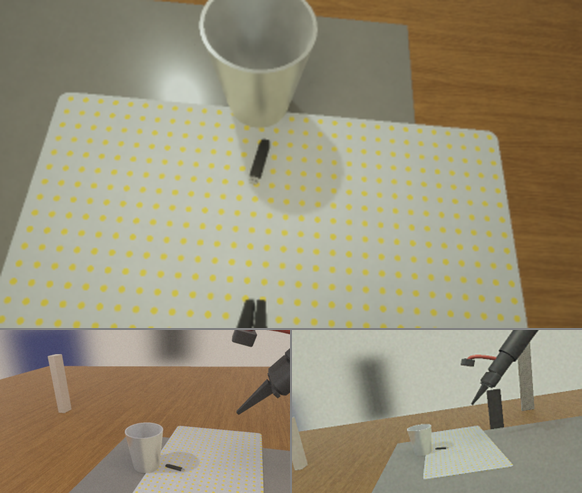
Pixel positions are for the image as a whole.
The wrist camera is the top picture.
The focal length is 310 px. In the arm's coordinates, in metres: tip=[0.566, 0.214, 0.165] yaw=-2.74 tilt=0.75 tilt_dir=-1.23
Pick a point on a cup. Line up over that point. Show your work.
Cup: at (258, 41)
Where the gripper would land if lowered vertically: (257, 303)
Gap right in the image ≈ -0.010 m
Gap up in the image ≈ 0.240 m
Image right, in the arm's axes = (cos(yaw), sin(yaw)) = (cos(-2.74), sin(-2.74)) = (-0.920, -0.391)
Image up, in the arm's axes = (-sin(yaw), cos(yaw)) = (0.391, -0.920)
Move = gap right × image right + gap up × image up = -0.010 × (-0.920, -0.391) + 0.240 × (0.391, -0.920) = (0.103, -0.217) m
Target = tip + move = (0.566, 0.214) + (0.103, -0.217) = (0.669, -0.003) m
Length of the move = √(0.103² + (-0.217)²) = 0.240 m
Lined up before moving (within 0.02 m)? 0.240 ≥ 0.02, so no
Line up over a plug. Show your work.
Plug: at (258, 161)
Where the gripper would land if lowered vertically: (257, 303)
Gap right in the image ≈ -0.005 m
Gap up in the image ≈ 0.134 m
Image right, in the arm's axes = (cos(yaw), sin(yaw)) = (cos(-2.74), sin(-2.74)) = (-0.920, -0.391)
Image up, in the arm's axes = (-sin(yaw), cos(yaw)) = (0.391, -0.920)
Move = gap right × image right + gap up × image up = -0.005 × (-0.920, -0.391) + 0.134 × (0.391, -0.920) = (0.057, -0.121) m
Target = tip + move = (0.566, 0.214) + (0.057, -0.121) = (0.623, 0.093) m
Length of the move = √(0.057² + (-0.121)²) = 0.134 m
Lined up before moving (within 0.02 m)? 0.134 ≥ 0.02, so no
